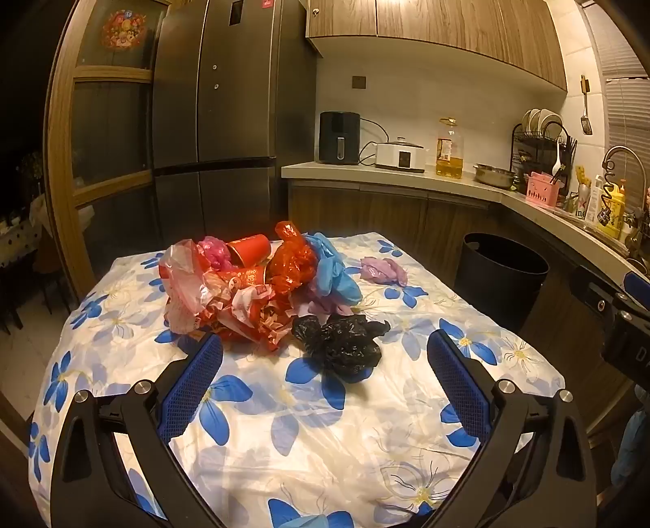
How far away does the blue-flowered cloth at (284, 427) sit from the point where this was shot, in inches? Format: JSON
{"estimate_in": 7.9}

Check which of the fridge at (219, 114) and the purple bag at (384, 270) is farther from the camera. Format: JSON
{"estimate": "fridge"}

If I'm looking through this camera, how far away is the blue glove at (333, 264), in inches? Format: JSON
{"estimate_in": 13.9}

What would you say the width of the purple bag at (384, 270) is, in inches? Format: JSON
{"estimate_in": 2.0}

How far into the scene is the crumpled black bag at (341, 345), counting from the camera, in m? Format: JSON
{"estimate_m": 0.237}

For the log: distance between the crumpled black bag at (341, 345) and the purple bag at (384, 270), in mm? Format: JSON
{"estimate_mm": 245}

